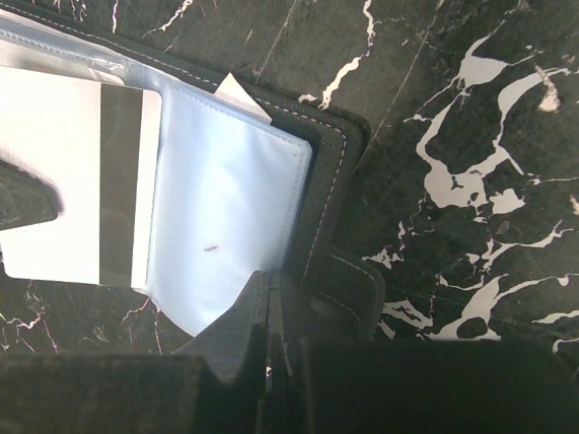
Query: Which of these is closer to the viewer: pixel (127, 205) or pixel (513, 167)?
Result: pixel (513, 167)
Query: depth from camera for pixel (236, 219)
[mm]
Result: 143 millimeters
Query: What's the spatial distance between pixel (34, 319) and pixel (127, 205) (mm)?
Result: 149 millimeters
